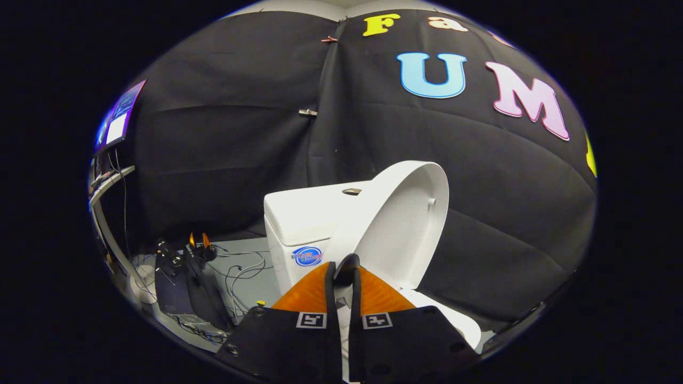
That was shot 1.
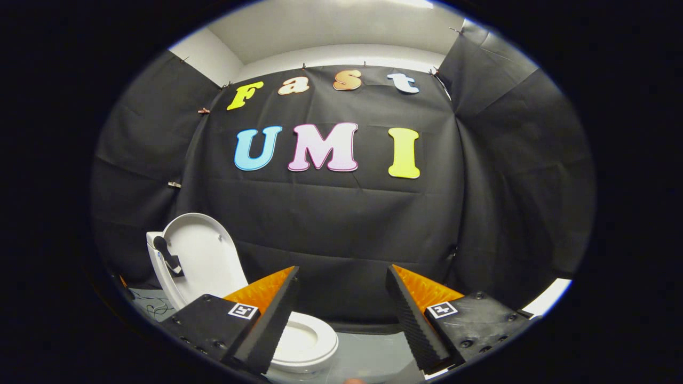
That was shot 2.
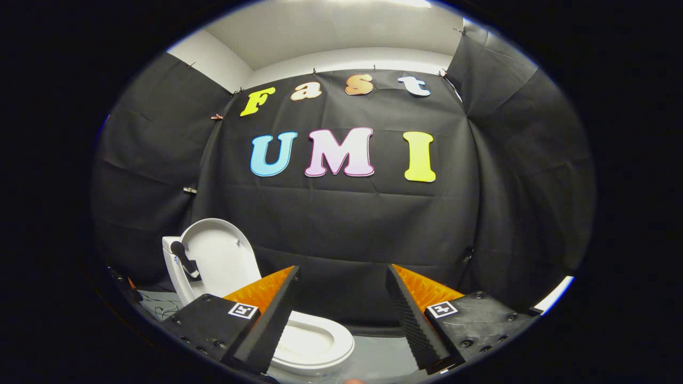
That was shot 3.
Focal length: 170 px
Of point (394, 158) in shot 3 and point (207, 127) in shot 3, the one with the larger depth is point (207, 127) in shot 3.
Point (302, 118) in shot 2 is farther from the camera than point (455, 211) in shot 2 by 195mm.
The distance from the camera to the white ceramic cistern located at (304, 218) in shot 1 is 213mm.
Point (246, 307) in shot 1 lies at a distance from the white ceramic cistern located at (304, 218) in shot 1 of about 830mm.
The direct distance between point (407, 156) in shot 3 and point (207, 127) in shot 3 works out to 1745mm.
